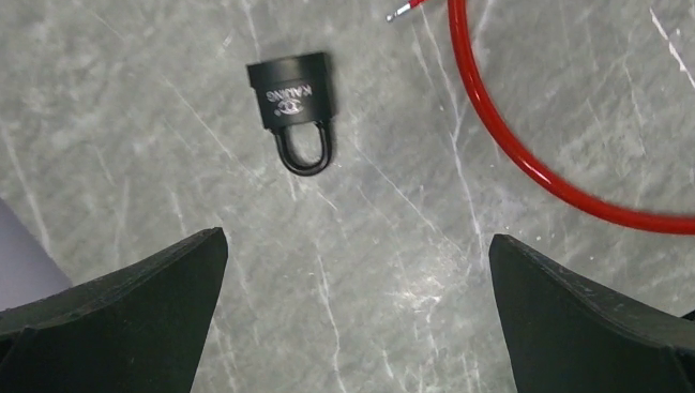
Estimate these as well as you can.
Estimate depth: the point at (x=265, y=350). Somewhere near 16.1 inches.
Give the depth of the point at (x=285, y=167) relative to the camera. It's about 14.0 inches away.
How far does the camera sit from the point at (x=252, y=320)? Somewhere near 15.9 inches.
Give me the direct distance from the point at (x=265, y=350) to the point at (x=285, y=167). My estimate is 6.6 inches.
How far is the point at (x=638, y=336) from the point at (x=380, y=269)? It's about 12.2 inches.
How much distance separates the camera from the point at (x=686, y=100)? Around 12.3 inches.
